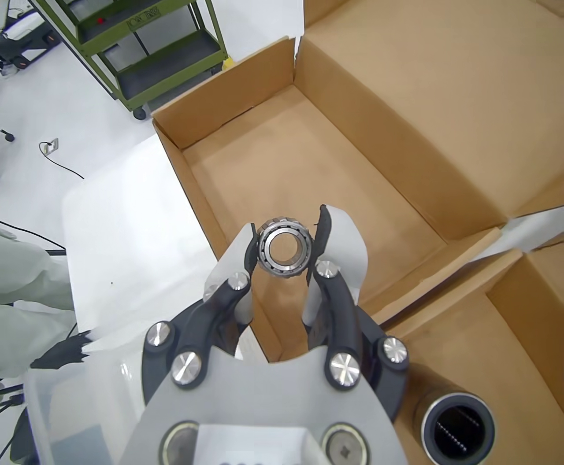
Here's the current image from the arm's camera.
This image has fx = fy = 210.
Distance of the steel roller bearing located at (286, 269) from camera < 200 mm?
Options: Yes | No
Yes
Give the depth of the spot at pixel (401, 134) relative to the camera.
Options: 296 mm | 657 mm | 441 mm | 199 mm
199 mm
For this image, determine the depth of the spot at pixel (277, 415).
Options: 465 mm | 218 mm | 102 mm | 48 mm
48 mm
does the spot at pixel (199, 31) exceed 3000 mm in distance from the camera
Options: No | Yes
No
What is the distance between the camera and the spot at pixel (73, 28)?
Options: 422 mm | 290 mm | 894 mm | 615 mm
894 mm
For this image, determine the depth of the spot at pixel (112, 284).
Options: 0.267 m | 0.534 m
0.267 m
